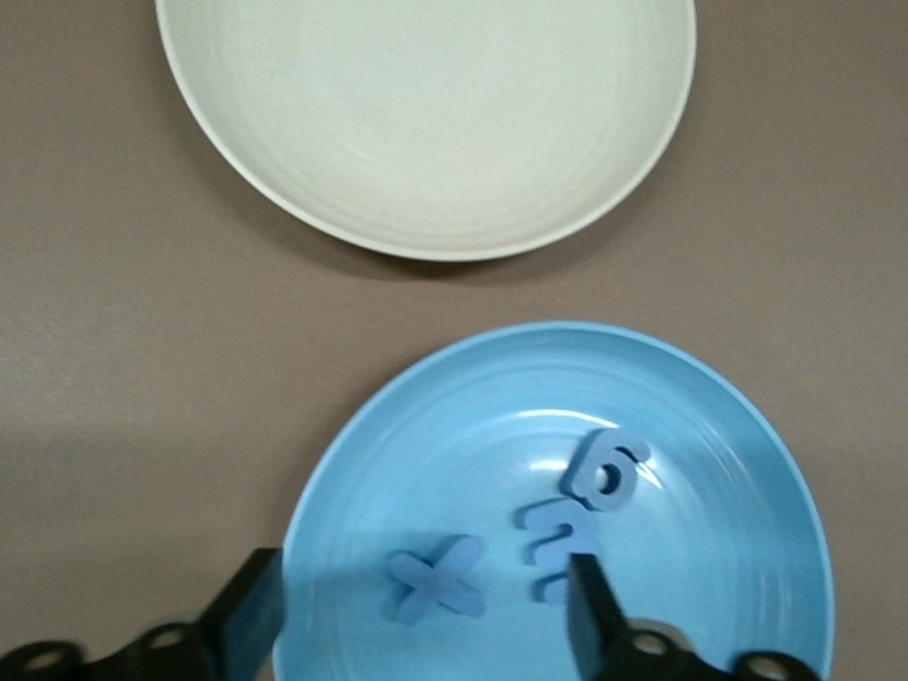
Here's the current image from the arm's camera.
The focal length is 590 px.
**Question:** how far forward along the gripper's pointing direction is the blue plate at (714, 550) relative to the finger tips
Give it in cm. Roughly is fine. Just the number.
**Answer:** 6

**Question:** Lateral offset direction of the blue plate relative to the TCP: left or right?
**Answer:** right

